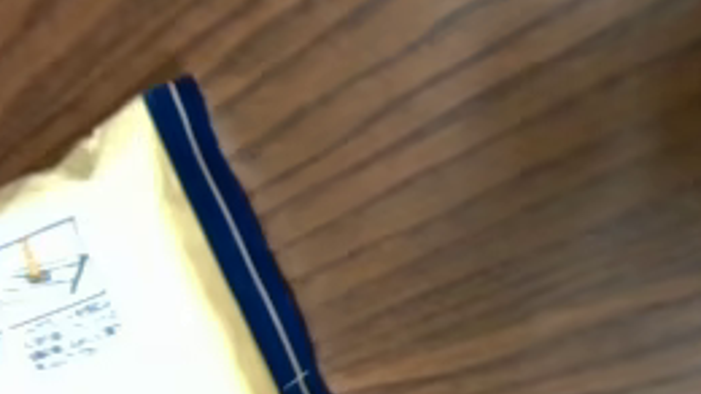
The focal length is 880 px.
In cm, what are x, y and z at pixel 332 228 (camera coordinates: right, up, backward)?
(-0.3, -0.7, -21.5)

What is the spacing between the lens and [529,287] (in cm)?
19.8

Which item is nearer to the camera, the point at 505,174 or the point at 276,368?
the point at 505,174

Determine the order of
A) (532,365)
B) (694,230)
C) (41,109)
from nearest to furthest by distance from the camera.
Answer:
(694,230), (532,365), (41,109)

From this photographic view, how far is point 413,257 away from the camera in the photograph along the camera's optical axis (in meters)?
0.21

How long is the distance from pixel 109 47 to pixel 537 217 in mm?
112

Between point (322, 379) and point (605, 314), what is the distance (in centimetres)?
7.7

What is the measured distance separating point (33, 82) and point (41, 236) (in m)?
0.04

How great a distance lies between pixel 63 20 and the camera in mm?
228

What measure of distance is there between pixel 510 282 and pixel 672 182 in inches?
1.76

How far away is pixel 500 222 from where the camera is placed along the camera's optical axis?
19.6 centimetres

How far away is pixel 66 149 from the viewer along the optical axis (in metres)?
0.24

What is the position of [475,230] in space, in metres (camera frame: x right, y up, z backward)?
(0.029, -0.008, -0.199)

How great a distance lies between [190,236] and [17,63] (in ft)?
0.23

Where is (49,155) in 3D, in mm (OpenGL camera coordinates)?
(-76, 11, -243)

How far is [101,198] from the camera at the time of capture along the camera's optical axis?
0.21m

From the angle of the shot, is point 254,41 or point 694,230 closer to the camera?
point 694,230

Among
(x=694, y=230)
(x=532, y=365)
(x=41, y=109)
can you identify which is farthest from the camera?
(x=41, y=109)

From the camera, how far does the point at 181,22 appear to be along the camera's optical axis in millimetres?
214

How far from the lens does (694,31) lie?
165 millimetres

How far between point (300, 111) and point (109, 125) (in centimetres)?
4.3

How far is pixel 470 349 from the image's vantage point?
0.689ft

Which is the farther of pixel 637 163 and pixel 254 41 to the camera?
pixel 254 41
